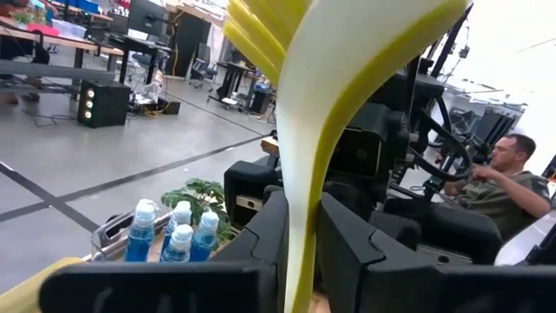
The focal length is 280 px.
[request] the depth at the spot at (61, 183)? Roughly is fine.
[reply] 206 centimeters
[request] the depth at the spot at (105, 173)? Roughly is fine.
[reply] 238 centimeters
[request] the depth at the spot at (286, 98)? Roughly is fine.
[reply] 10 centimeters
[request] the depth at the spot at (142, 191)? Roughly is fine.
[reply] 230 centimeters
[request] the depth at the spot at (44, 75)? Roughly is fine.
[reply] 280 centimeters
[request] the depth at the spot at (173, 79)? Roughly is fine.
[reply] 527 centimeters
